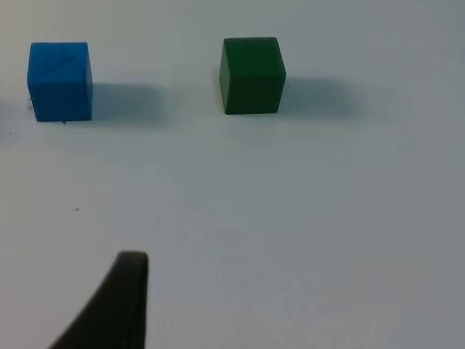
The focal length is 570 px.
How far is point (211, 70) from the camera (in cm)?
55.8
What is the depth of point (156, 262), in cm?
42.2
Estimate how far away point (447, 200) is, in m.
0.464
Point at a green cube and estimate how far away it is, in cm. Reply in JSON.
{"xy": [252, 75], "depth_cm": 48.4}
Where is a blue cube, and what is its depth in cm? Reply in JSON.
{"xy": [61, 81], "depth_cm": 47.3}
